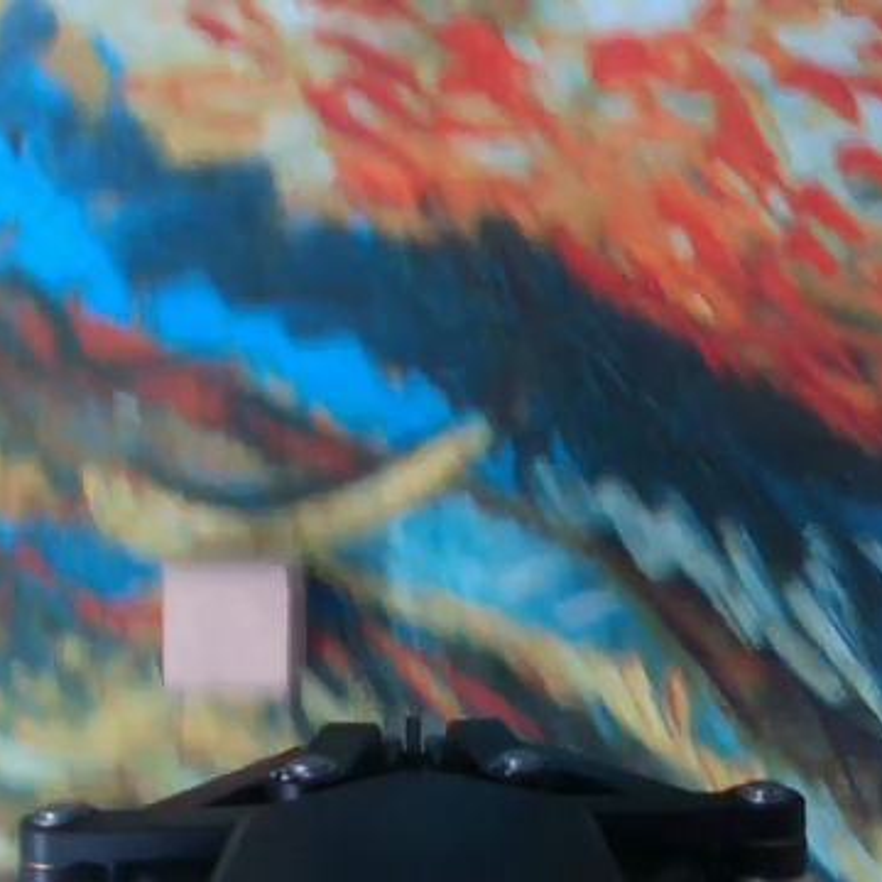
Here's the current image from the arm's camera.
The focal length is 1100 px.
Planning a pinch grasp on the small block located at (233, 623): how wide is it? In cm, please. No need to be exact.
3cm, roughly.
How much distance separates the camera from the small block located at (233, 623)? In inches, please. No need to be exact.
Looks like 10in.
